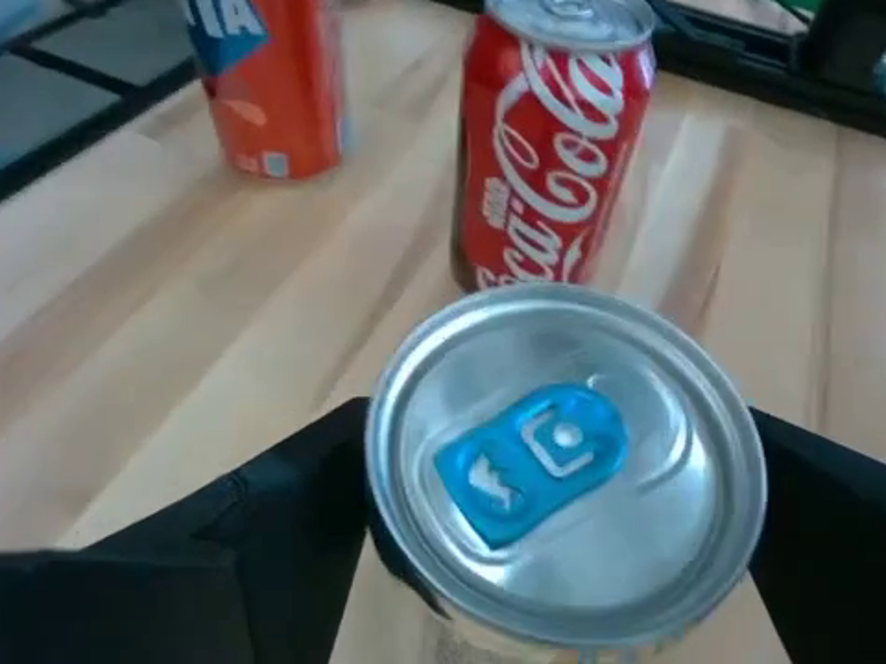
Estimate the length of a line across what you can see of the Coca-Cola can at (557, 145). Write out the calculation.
Real size ≈ 5.9 cm
Edge pixels: (460, 139), (631, 150)
Size in the image = √((631 - 460)² + (150 - 139)²) = 171 px
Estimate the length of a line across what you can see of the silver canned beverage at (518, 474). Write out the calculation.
Real size ≈ 5.1 cm
Edge pixels: (370, 474), (765, 474)
Size in the image = 765 - 370 = 395 px
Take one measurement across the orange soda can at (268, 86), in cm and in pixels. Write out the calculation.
Real size ≈ 6.1 cm
Edge pixels: (205, 92), (343, 81)
Size in the image = √((343 - 205)² + (92 - 81)²) = 138 px
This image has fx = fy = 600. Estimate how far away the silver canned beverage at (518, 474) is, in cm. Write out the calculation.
Depth = focal length · real size / size in the image = 600 · 5.1 / 395 = 7.7 cm
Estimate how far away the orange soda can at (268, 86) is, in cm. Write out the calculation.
Depth = focal length · real size / size in the image = 600 · 6.1 / 138 = 26.5 cm
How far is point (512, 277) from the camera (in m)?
0.24
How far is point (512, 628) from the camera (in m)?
0.07
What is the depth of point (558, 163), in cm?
19.6
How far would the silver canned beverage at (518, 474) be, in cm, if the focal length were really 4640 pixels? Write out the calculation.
Depth = focal length · real size / size in the image = 4640 · 5.1 / 395 = 59.9 cm
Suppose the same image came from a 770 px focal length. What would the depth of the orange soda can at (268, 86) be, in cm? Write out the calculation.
Depth = focal length · real size / size in the image = 770 · 6.1 / 138 = 34.0 cm
